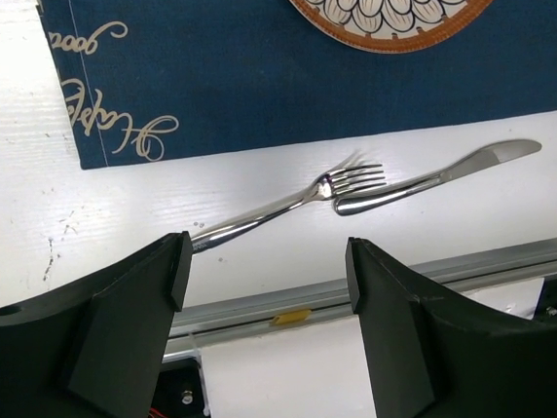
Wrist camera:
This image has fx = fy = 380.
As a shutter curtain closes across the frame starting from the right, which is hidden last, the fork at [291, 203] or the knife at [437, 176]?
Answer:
the fork
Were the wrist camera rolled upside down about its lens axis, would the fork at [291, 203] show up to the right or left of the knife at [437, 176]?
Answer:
right
